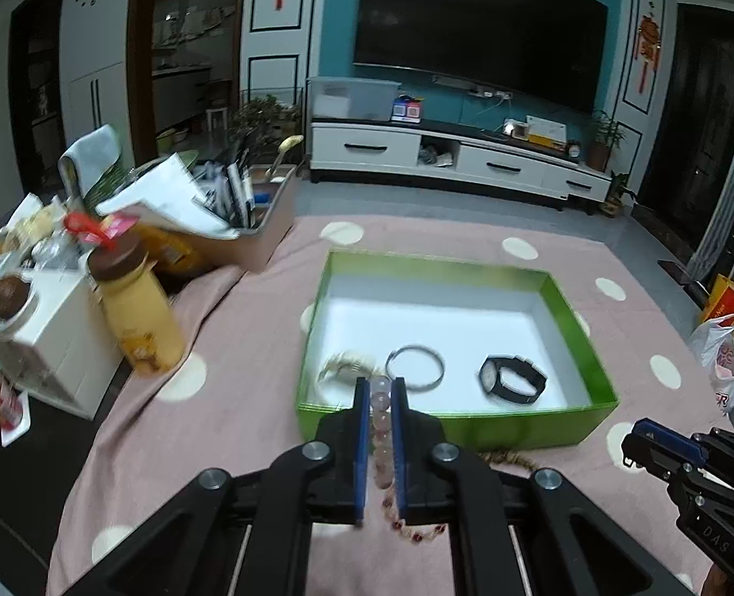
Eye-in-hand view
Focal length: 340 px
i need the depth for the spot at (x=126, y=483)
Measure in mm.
Roughly 203 millimeters from the viewpoint.
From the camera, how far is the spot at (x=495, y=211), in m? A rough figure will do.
Close to 1.79 meters.
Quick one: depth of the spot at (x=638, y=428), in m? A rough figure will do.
Close to 0.15 meters.
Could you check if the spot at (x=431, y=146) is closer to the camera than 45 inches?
No.
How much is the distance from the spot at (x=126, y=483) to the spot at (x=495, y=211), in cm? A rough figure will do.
Straight line: 197 centimeters.
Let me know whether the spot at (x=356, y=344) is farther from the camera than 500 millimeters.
No.
